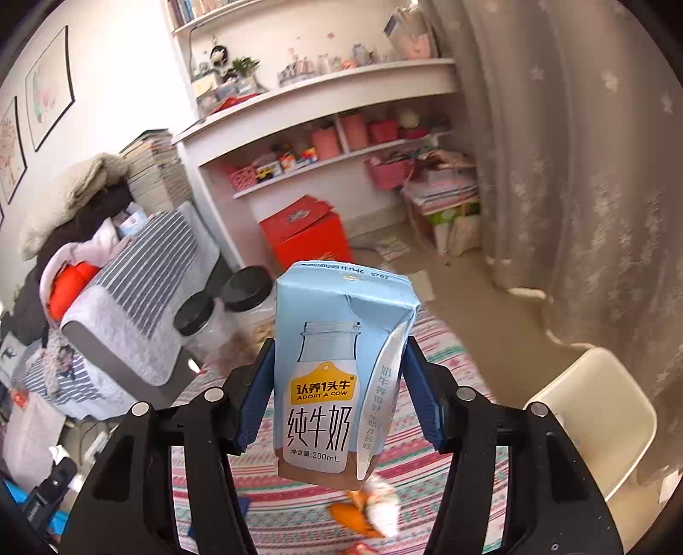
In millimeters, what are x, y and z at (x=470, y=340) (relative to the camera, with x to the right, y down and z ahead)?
(369, 178, 679)

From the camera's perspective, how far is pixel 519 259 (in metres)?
0.659

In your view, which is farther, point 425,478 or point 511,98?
point 511,98

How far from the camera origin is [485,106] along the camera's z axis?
0.527 m

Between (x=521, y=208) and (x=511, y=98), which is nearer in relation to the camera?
(x=511, y=98)

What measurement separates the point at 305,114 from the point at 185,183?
663 millimetres

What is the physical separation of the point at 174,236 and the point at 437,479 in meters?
0.980

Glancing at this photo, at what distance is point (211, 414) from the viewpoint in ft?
0.212

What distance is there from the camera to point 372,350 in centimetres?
9.6

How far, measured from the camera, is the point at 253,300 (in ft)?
1.244

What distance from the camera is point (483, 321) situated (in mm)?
713

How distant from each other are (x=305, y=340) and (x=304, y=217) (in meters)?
0.892

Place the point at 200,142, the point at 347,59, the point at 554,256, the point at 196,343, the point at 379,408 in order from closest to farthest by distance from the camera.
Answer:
the point at 379,408 → the point at 196,343 → the point at 554,256 → the point at 200,142 → the point at 347,59

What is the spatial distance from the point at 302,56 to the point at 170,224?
84.2cm

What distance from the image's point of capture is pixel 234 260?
1238mm

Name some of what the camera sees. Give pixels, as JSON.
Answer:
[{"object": "cream chair", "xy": [598, 419]}]

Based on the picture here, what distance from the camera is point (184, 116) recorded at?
0.822 m

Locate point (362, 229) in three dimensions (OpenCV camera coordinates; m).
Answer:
(0.104, -0.251, 1.320)
